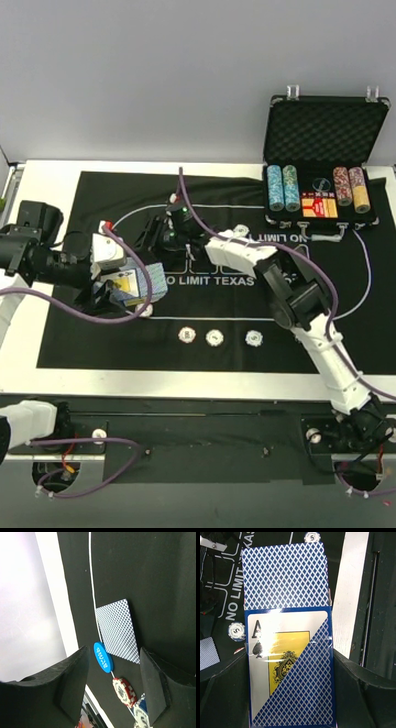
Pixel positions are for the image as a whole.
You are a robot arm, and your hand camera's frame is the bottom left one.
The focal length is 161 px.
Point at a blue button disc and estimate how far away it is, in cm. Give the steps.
Pixel: (102, 657)
Opposite edges: (95, 643), (111, 671)
Apparent size = sqrt((111 - 95)**2 + (671 - 643)**2) = 32 px
Physical size ~ 5.0 cm
Distance = focal length * physical size / apparent size = 161 * 5.0 / 32 = 25.2 cm
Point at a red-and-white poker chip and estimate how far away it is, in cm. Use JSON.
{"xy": [126, 691], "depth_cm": 20.0}
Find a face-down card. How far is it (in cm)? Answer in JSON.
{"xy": [119, 630], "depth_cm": 18.1}
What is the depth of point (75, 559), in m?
0.22
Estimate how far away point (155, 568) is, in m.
0.11
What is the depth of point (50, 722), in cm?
6.9
